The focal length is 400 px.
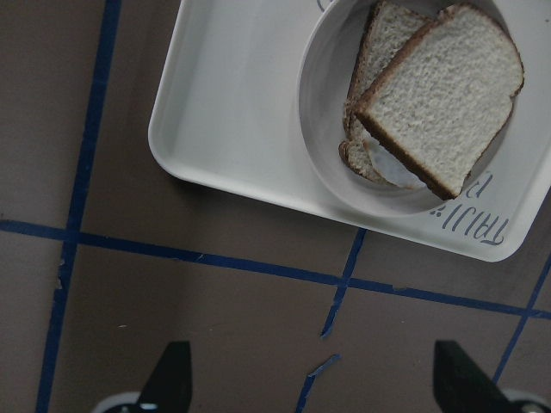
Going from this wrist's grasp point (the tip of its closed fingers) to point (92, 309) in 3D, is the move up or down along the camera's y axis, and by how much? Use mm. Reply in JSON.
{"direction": "down", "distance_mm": 30}

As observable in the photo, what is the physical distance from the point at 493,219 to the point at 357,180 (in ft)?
0.621

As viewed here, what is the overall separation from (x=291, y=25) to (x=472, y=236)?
0.947 ft

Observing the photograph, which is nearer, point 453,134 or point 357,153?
point 453,134

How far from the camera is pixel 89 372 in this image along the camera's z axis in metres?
0.356

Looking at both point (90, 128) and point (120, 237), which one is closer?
point (90, 128)

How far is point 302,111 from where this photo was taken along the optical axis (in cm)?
29.7

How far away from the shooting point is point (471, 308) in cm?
44.3

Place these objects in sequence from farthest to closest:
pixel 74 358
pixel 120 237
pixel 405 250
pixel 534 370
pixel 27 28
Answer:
pixel 534 370
pixel 405 250
pixel 74 358
pixel 120 237
pixel 27 28

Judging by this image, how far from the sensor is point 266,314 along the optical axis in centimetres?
38.2

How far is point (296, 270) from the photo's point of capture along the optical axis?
14.78 inches

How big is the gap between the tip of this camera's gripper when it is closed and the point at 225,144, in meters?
0.196

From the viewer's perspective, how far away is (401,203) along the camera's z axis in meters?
0.350

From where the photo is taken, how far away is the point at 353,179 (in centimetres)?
33.9

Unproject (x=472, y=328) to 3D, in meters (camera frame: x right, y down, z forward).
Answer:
(0.220, 0.140, 0.453)

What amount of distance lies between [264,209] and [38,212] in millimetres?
177

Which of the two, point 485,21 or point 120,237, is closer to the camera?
point 485,21

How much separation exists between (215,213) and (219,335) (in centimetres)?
12.3

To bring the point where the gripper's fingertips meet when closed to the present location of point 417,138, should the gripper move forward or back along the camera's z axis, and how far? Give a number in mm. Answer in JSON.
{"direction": "forward", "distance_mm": 129}

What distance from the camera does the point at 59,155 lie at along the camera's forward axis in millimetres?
295

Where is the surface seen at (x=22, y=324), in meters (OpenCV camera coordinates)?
(-0.213, 0.099, 0.330)

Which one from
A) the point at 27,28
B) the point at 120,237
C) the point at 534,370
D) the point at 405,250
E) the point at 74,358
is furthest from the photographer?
the point at 534,370

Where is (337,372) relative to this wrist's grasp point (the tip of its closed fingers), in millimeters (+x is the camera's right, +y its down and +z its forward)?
(51, 122, 271)

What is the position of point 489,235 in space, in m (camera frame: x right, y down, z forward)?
(0.228, 0.032, 0.432)

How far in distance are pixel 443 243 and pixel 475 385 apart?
326 mm

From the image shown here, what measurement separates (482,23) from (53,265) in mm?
372

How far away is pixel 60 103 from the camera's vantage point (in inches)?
11.25
